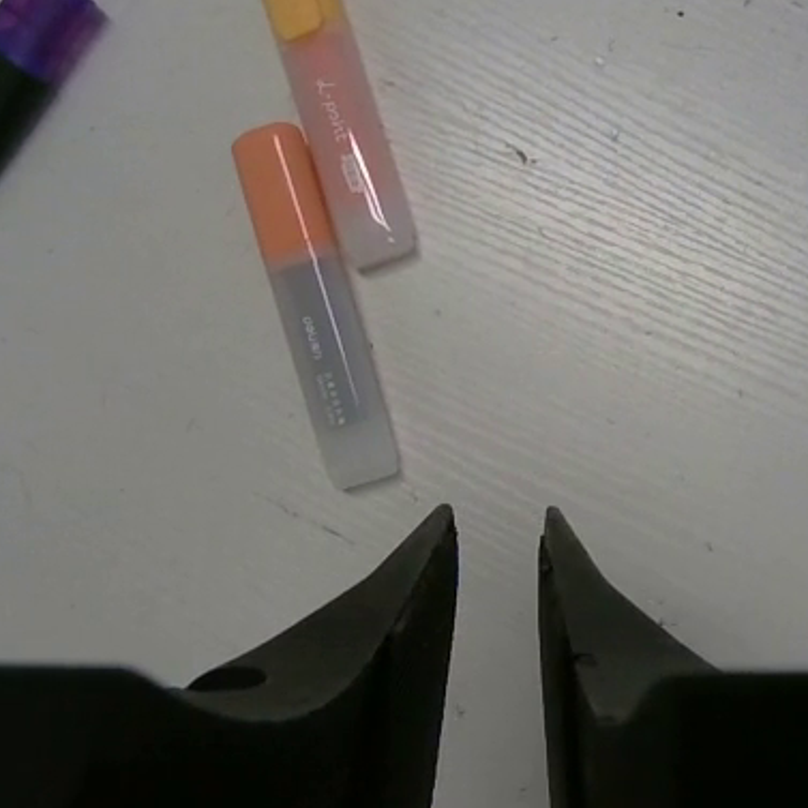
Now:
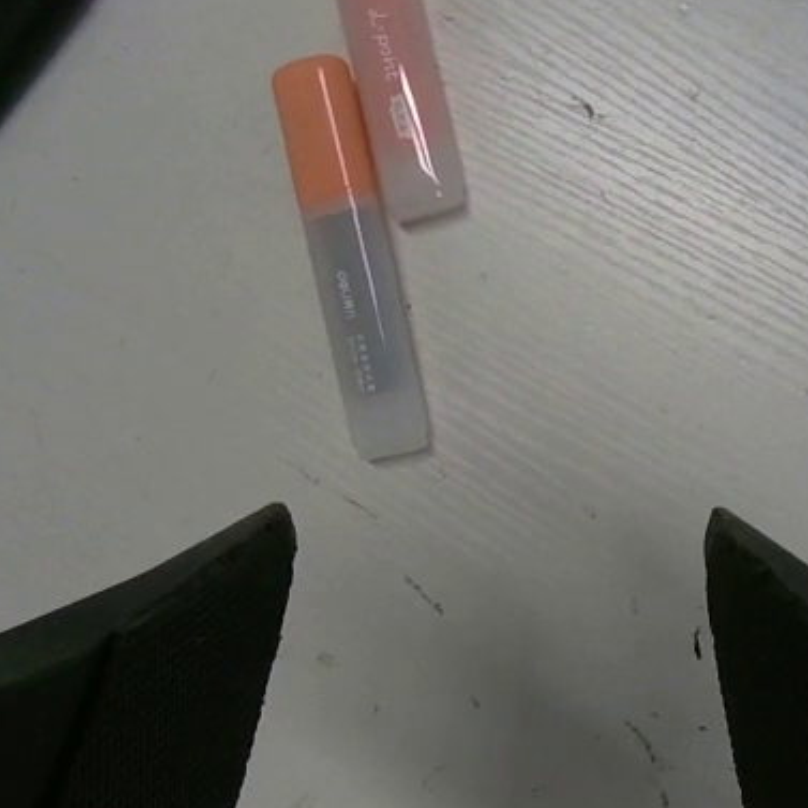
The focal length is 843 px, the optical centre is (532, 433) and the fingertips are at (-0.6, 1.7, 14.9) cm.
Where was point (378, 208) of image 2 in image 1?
[336, 258]
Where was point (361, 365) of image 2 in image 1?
[330, 401]
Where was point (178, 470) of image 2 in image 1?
[164, 515]
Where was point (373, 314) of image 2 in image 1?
[338, 354]
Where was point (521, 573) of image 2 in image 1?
[494, 584]
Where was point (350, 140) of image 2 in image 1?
[307, 198]
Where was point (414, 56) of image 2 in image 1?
[361, 119]
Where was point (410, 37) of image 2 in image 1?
[356, 102]
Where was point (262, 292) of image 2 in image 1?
[233, 342]
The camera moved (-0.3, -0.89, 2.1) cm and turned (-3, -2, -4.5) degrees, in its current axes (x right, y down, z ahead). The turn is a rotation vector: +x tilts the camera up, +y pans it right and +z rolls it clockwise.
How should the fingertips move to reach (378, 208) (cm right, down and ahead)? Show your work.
Same point in image 1: (336, 258)
Lens distortion: small
Corrected for the turn = (336, 258) rotated by (3, 2, 4.5) degrees = (381, 199)
Parallax in y = 199 - 208 = -9 px, too small to triangulate
Estimated depth ≈ 24.5 cm
Right of the camera = (x - centre x) * depth / focal length = (378 - 532) * 24.5 / 843 = -4.5 cm
Down from the camera = (y - centre y) * depth / focal length = (208 - 433) * 24.5 / 843 = -6.5 cm
Offset = (right, down, depth) - fingertips = (-4.5, -6.5, 24.5) - (-0.6, 1.7, 14.9) = (-3.9, -8.2, 9.6) cm
Between the fingers? no
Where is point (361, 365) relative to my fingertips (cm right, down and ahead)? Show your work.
Same point in image 1: (330, 401)
Lens distortion: small
Corrected for the turn = (330, 401) rotated by (3, 2, 4.5) degrees = (365, 343)
Parallax in y = 343 - 365 = -22 px
Pixels from centre = 343 - 433 = -90 px
Depth = (focal length * move down - pixels from centre * move ahead) / parallax = (843 * (-0.89) - (-90) * 2.1) / (-22) = (-750.27 - (-189)) / (-22) = -561.27 / (-22) = 25.5 cm
Right of the camera = (x - centre x) * depth / focal length = (361 - 532) * 25.5 / 843 = -5.2 cm
Down from the camera = (y - centre y) * depth / focal length = (365 - 433) * 25.5 / 843 = -2.1 cm
Offset = (right, down, depth) - fingertips = (-5.2, -2.1, 25.5) - (-0.6, 1.7, 14.9) = (-4.6, -3.8, 10.6) cm
Between the fingers? no
